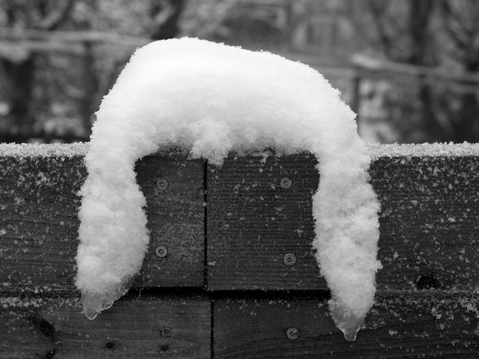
How much distance lies between the melting snow clump near 218,126 and point 139,186, point to point in millimeters? Number only.
Answer:
72
Camera distance of the melting snow clump in millimeters? Number only.
Answer:
566
i need the depth for point 139,186
[millimeters] Number only.
Answer:
569
From where this photo was taken, how far away is point 453,259 in millimeters? Number only.
Answer:
582
how far away is point 315,282 from the camera in this shot
[millimeters] Number only.
Answer:
581
Is the camera more than 200 mm away from point 208,203? (Y/N)
Answer:
Y
Calculate the distance from point 208,203 to point 453,259. [millimeters] Number only.
Answer:
187
